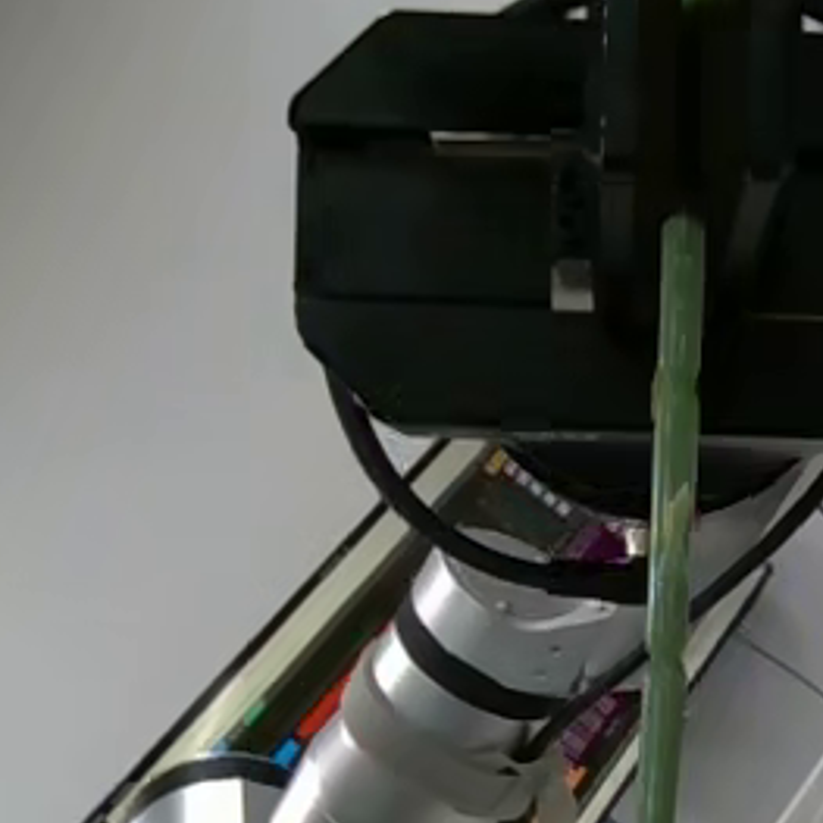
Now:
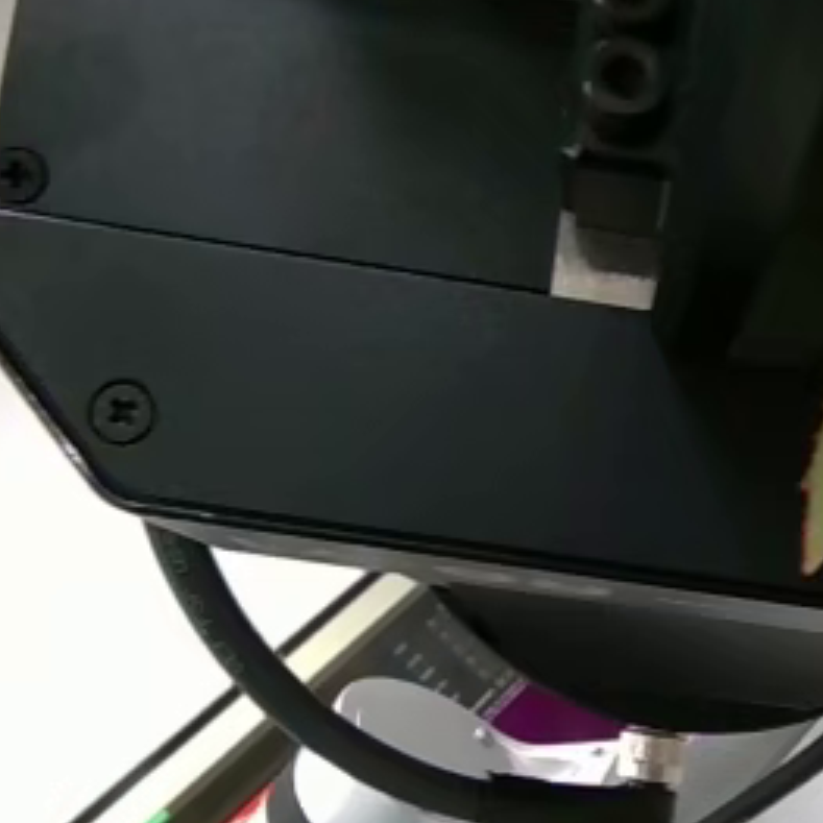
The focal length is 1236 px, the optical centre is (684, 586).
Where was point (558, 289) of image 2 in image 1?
[554, 304]
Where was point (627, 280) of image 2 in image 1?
[582, 295]
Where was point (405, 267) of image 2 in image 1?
[484, 301]
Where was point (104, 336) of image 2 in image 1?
[362, 347]
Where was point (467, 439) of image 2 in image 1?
[520, 374]
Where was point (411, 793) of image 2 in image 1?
[503, 572]
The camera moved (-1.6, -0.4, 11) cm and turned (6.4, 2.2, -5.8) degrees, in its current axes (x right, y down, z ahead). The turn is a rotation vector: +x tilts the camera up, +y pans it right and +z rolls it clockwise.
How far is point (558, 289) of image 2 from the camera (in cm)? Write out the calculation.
Same point in image 1: (554, 304)
Lens distortion: small
Without the rotation = (554, 304) rotated by (-6.4, -2.2, 5.8) degrees = (531, 431)
Parallax in y = 431 − 289 = 142 px
Pixels from centre = 431 − 586 = -155 px
Depth = (focal length × move down − pixels from centre × move ahead) / parallax = (1236 × (-0.4) − (-155) × 11) / 142 = (-494.4 − (-1705)) / 142 = 1210.6 / 142 = 8.5 cm
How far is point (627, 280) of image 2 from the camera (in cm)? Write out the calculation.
Same point in image 1: (582, 295)
Lens distortion: small
Without the rotation = (582, 295) rotated by (-6.4, -2.2, 5.8) degrees = (559, 426)
Parallax in y = 426 − 280 = 146 px
Pixels from centre = 426 − 586 = -160 px
Depth = (focal length × move down − pixels from centre × move ahead) / parallax = (1236 × (-0.4) − (-160) × 11) / 146 = (-494.4 − (-1760)) / 146 = 1265.6 / 146 = 8.7 cm
